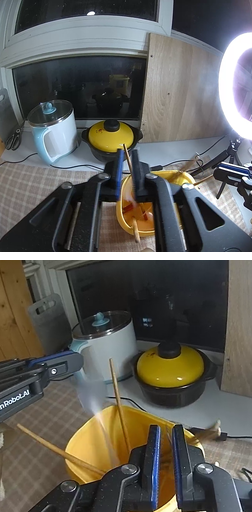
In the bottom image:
What's the camera's distance to the container @ <86, 442>?

24.4 centimetres

How far off is pixel <228, 369> from whoever took this picture?

38.4 centimetres

Tell me the distance from the viewpoint to pixel <247, 299>.

28.6 centimetres

How far into the scene is pixel <136, 465>, counting from the camera?

8.9 centimetres

I need to know: is pixel <9, 409> over 8 centimetres from the camera? Write 1 for yes and 0 for no.

1

